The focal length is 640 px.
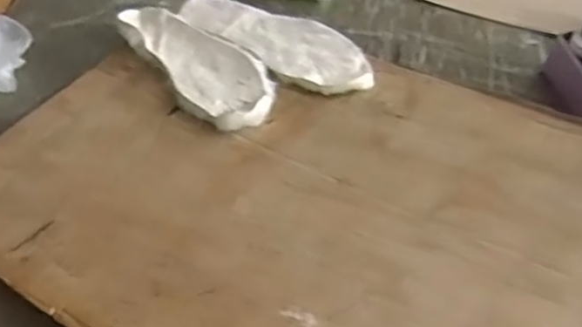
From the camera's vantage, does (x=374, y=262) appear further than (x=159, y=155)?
No

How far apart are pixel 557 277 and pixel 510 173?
0.396 feet

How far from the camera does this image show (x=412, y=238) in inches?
23.92

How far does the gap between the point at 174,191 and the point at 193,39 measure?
240 millimetres

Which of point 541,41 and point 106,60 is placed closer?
point 106,60

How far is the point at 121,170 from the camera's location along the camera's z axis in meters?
0.679

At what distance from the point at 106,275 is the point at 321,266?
202 millimetres

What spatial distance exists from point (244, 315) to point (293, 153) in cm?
21.0

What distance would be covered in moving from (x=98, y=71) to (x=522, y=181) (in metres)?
0.510

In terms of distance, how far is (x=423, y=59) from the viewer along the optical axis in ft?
2.904

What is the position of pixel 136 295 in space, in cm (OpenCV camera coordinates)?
(-14.3, 12.1, 57.1)

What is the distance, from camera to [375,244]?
0.604 meters

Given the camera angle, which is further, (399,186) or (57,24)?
(57,24)

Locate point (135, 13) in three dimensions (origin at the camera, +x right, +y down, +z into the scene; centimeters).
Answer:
(-20.9, -20.0, 84.8)

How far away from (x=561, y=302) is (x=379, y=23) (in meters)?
0.489

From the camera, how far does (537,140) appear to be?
0.681 metres

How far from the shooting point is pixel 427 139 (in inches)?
27.56

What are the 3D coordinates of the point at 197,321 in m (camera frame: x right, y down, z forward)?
(-0.082, 0.139, 0.548)

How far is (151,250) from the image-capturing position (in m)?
0.600

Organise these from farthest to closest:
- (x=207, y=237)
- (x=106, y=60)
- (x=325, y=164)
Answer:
(x=106, y=60) > (x=325, y=164) > (x=207, y=237)

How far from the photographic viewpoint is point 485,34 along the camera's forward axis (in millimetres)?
919

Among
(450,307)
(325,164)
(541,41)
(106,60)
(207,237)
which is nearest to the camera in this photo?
(450,307)

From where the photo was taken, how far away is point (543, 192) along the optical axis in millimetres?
635
